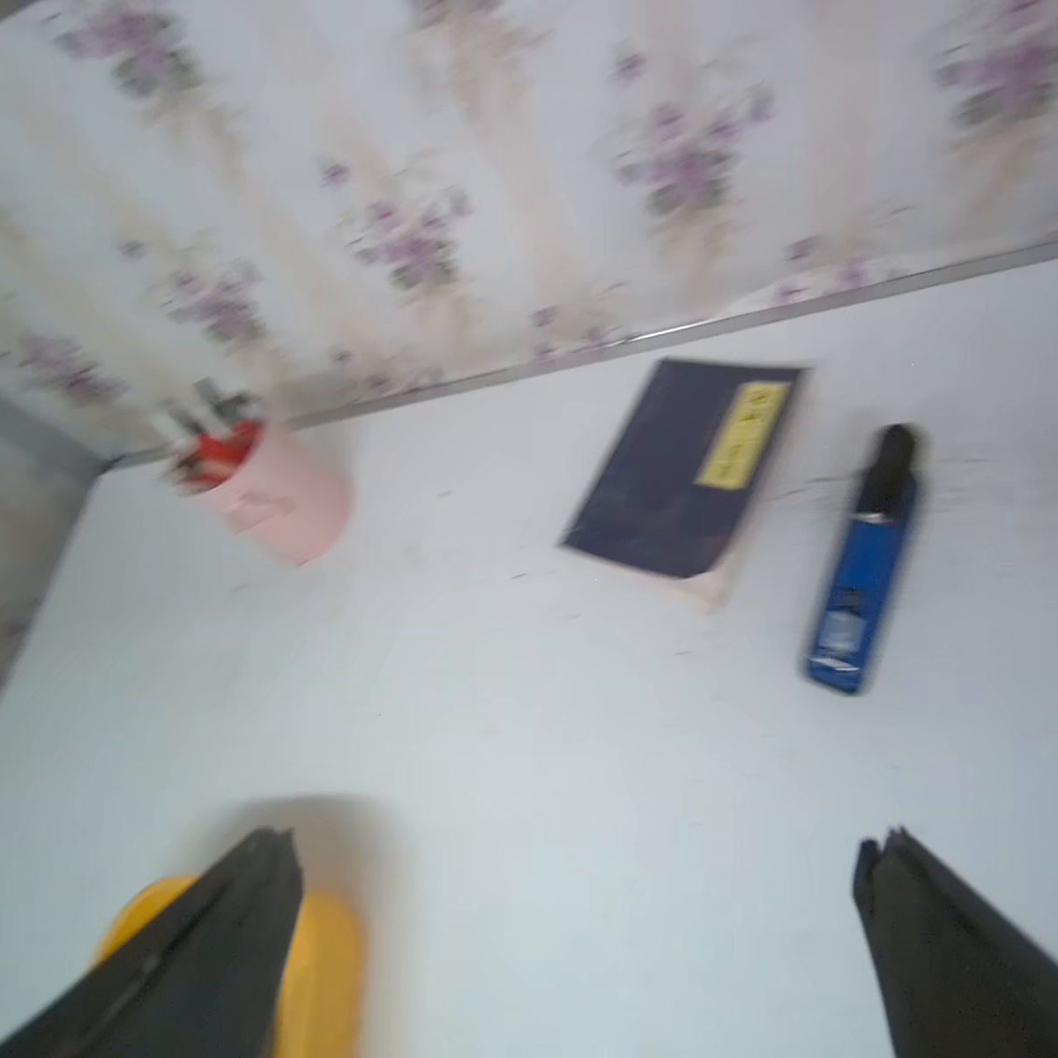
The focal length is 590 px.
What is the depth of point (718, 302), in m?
0.545
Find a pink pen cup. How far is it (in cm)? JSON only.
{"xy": [282, 501], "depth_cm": 48.9}
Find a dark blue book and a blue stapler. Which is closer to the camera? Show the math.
Dark blue book: at (664, 512), depth ≈ 43.7 cm
Blue stapler: at (875, 534), depth ≈ 36.0 cm
Compare the depths: 36.0 < 43.7
Answer: blue stapler
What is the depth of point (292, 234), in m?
0.509
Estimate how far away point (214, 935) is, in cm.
7.7
